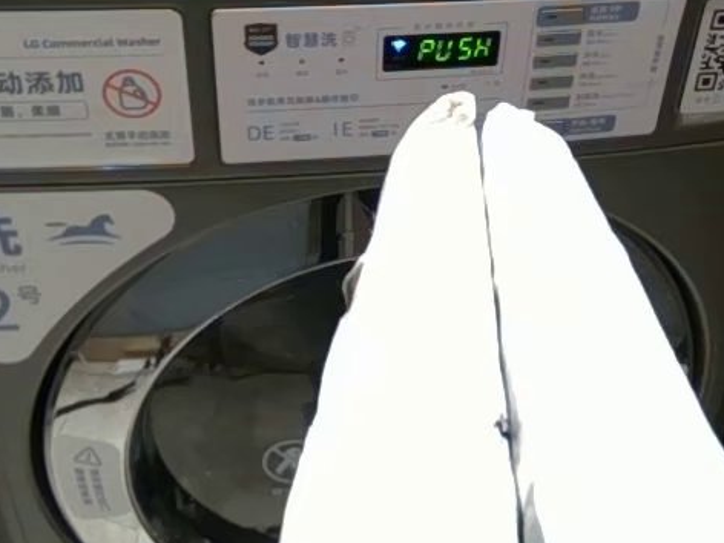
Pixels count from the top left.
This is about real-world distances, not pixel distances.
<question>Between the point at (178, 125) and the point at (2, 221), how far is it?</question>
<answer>13.3 cm</answer>
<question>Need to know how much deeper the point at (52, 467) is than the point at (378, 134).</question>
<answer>18.3 cm</answer>
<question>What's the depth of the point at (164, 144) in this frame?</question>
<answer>60.0 cm</answer>
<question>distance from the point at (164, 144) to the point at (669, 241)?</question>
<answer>36.8 cm</answer>
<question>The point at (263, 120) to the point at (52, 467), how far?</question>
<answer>36.0 cm</answer>
